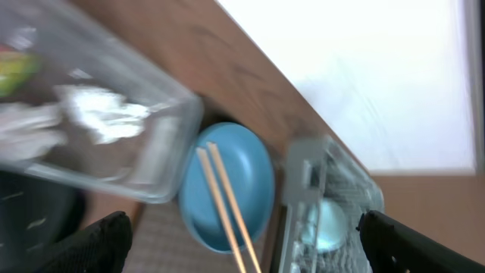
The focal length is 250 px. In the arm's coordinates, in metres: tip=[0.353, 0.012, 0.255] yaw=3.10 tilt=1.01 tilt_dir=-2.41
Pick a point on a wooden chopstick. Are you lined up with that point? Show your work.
Wooden chopstick: at (213, 146)
Going straight down, the gripper lands at: (60, 194)
Gap right in the image ≈ 0.203 m
Gap up in the image ≈ 0.075 m
Image right, in the arm's axes = (cos(yaw), sin(yaw)) = (cos(3.10), sin(3.10)) = (-0.999, 0.042)
Image up, in the arm's axes = (-sin(yaw), cos(yaw)) = (-0.042, -0.999)
Move = gap right × image right + gap up × image up = 0.203 × (-0.999, 0.042) + 0.075 × (-0.042, -0.999) = (-0.206, -0.066) m
Goal = tip + move = (0.353, 0.012) + (-0.206, -0.066) = (0.147, -0.054) m
Length of the move = √((-0.206)² + (-0.066)²) = 0.216 m
Lined up (within 0.02 m)? 0.216 ≥ 0.02, so no
